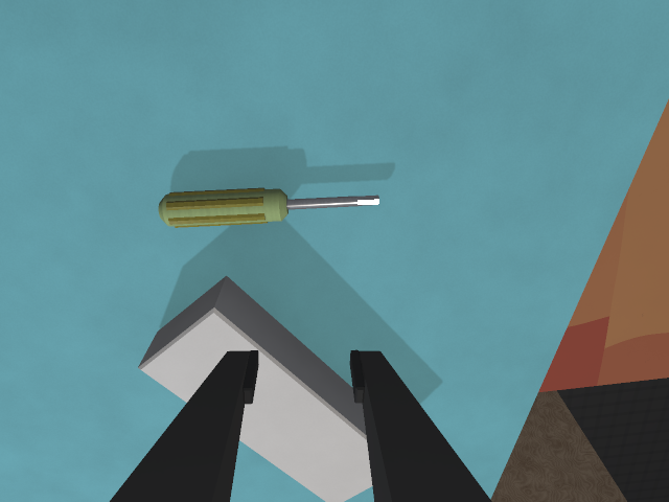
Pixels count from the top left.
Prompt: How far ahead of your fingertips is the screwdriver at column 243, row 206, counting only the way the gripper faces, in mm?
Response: Roughly 83 millimetres ahead of the tips.

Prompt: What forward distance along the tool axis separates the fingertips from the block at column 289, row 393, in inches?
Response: I'd say 2.8 inches.

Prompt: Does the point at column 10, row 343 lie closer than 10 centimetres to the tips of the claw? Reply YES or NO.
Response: NO.

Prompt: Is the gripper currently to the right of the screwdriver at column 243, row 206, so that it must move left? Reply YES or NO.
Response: YES.

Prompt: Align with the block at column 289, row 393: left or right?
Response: Going by the photo, left.

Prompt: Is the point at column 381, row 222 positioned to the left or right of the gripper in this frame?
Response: I'm going with right.

